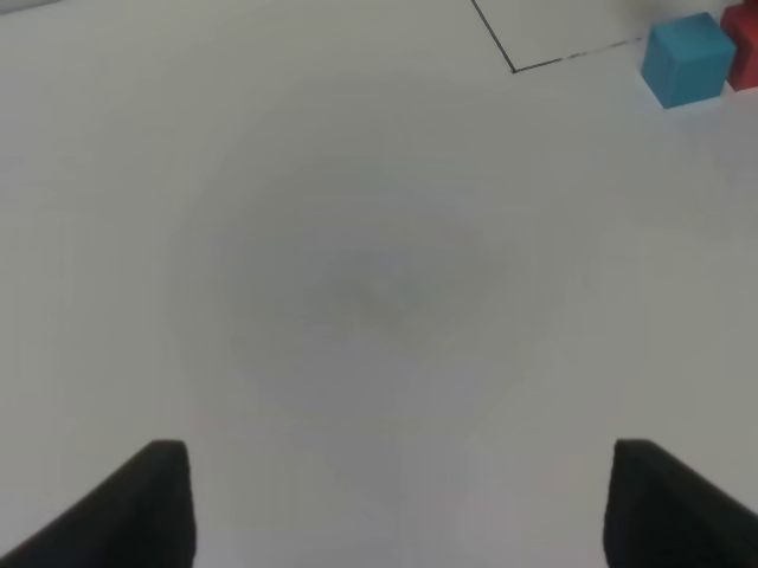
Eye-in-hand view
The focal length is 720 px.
Up or down, in the image from the gripper's camera, to point the fingers at the teal cube @ (687, 60)?
up
Compute the lateral displacement of the teal cube @ (687, 60) from the center of the fingertips.
17.4 centimeters right
How far in the gripper's pointing direction does the teal cube @ (687, 60) lie beyond the fingertips?
33.8 centimeters
